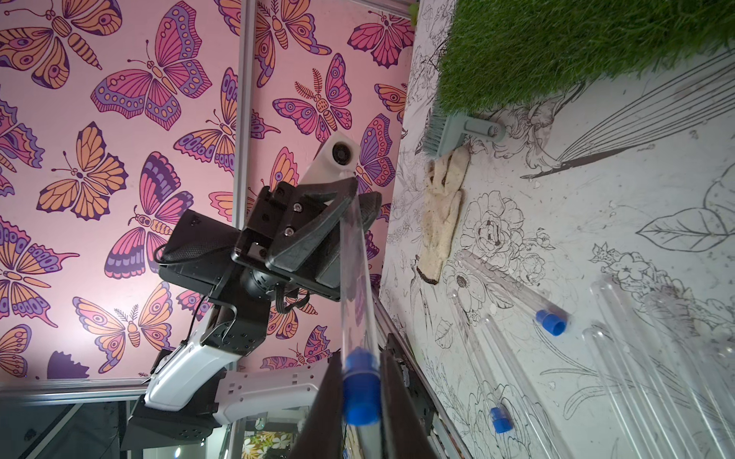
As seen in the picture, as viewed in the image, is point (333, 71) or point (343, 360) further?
point (333, 71)

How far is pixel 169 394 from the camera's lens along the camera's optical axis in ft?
1.18

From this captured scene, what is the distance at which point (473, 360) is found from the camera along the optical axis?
33.7cm

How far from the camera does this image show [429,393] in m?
0.43

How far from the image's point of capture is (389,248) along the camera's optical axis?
67.2cm

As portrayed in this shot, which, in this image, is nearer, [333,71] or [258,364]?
[333,71]

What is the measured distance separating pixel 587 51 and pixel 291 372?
53.6 cm

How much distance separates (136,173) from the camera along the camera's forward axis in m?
0.63

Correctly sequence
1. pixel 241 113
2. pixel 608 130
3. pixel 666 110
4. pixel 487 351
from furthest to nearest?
pixel 241 113, pixel 487 351, pixel 608 130, pixel 666 110

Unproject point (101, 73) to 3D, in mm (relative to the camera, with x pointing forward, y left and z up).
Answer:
(575, 581, 315)

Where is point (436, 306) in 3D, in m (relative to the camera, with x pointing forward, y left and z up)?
(0.433, -0.127, -0.129)

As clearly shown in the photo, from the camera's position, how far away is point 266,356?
2.578 ft

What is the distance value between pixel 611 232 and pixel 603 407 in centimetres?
12.7

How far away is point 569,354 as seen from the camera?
0.744 feet

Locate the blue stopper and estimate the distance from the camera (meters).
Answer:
[361,398], 0.076 meters

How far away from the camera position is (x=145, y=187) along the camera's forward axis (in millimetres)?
637

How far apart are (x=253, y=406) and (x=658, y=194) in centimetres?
53.6

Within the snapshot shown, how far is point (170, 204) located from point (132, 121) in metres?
0.19
